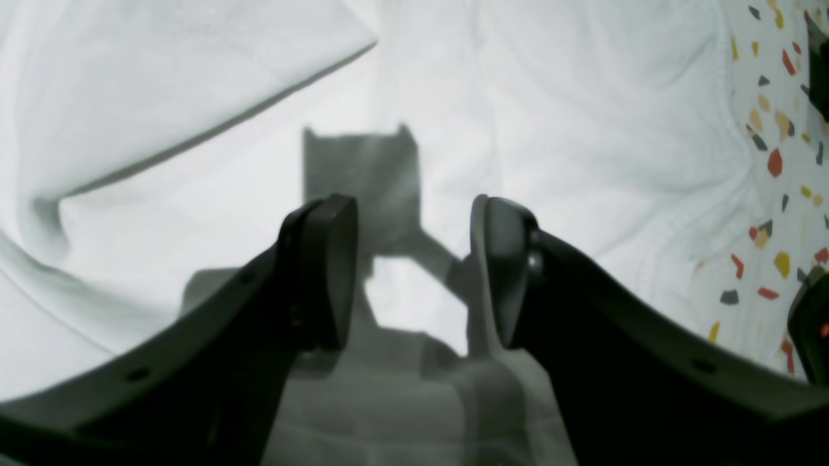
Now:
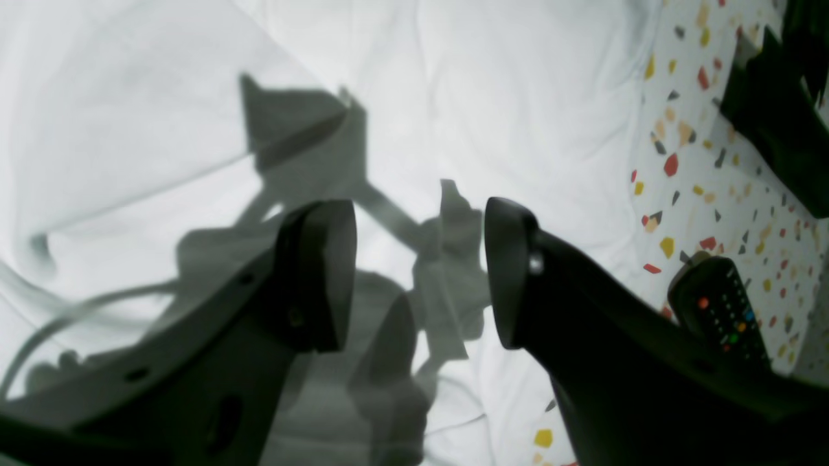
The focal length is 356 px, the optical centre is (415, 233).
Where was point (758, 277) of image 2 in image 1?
out of view
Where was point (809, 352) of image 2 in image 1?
out of view
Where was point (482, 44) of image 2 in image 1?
out of view
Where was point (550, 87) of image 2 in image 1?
out of view
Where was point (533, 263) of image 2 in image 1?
on the gripper
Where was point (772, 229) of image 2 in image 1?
out of view
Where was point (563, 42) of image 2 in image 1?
out of view
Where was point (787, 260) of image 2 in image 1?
out of view
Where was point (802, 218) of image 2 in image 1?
out of view
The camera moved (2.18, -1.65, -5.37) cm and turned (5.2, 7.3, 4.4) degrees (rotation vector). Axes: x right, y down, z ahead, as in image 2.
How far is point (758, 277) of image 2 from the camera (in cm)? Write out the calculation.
In image 1: out of view, so can't triangulate
Depth ~ 26.9 cm
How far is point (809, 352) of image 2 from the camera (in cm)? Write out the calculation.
In image 1: out of view, so can't triangulate
Depth ~ 33.8 cm
